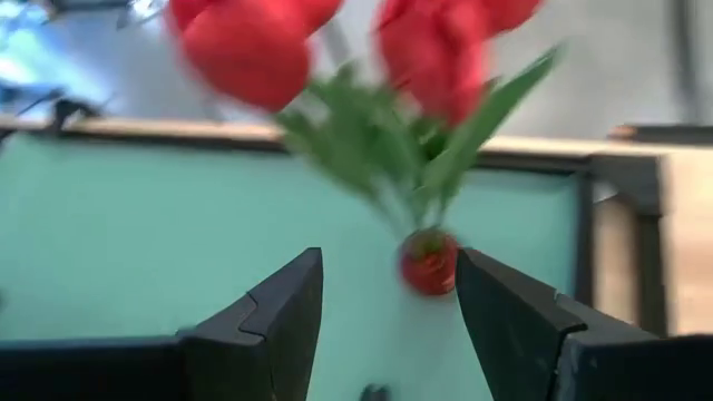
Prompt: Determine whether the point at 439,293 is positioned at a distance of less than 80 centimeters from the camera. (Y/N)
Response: Y.

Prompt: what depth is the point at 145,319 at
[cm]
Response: Close to 44.4 centimeters.

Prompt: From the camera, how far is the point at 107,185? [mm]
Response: Around 537 millimeters.

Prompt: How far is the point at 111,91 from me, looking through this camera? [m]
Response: 2.007 meters, roughly.

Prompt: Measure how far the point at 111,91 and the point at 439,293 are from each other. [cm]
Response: Around 232.4 centimeters, point to point.

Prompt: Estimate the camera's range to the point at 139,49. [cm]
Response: The camera is 207.4 centimeters from the point at 139,49.

